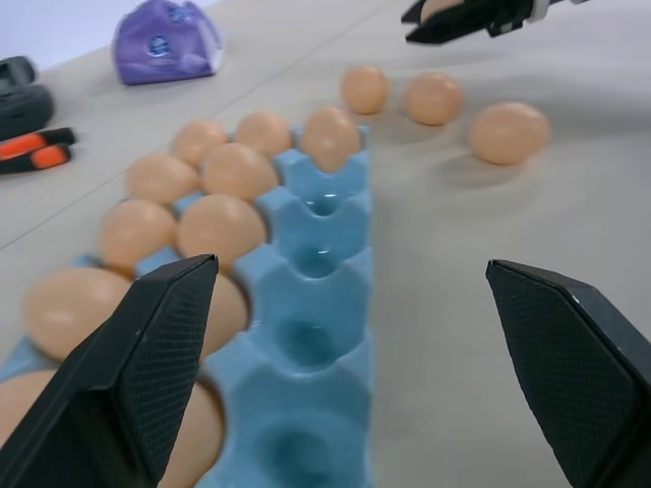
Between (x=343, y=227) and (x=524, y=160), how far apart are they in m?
0.142

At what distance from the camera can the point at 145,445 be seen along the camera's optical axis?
0.208 feet

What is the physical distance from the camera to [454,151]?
0.292 meters

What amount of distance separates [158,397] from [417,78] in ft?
1.029

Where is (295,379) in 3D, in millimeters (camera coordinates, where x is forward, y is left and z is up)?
(139, 10, -47)

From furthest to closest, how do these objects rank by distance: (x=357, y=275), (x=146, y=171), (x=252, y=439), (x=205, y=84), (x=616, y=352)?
1. (x=205, y=84)
2. (x=146, y=171)
3. (x=357, y=275)
4. (x=252, y=439)
5. (x=616, y=352)

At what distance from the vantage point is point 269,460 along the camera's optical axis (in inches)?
5.17

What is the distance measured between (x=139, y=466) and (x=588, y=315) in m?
0.078

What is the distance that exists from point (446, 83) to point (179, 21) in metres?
0.337

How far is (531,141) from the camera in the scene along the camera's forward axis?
0.830 ft

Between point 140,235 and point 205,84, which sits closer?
point 140,235

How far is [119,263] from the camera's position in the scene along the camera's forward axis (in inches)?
7.33

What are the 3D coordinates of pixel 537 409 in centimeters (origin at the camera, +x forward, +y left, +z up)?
(8.0, -4.3, -3.3)

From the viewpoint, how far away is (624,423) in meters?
0.059

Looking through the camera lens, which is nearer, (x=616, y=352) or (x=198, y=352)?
(x=616, y=352)

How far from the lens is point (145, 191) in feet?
0.729

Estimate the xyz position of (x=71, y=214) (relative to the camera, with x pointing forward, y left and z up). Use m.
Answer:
(0.293, 0.188, 0.023)

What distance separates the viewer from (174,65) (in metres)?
0.481

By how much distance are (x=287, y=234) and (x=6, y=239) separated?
0.717ft

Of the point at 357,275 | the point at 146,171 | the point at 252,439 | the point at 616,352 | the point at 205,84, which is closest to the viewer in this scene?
the point at 616,352

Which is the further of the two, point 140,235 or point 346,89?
point 346,89

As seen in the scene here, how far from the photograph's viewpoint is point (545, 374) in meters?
0.077

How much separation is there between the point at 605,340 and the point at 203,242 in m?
0.153
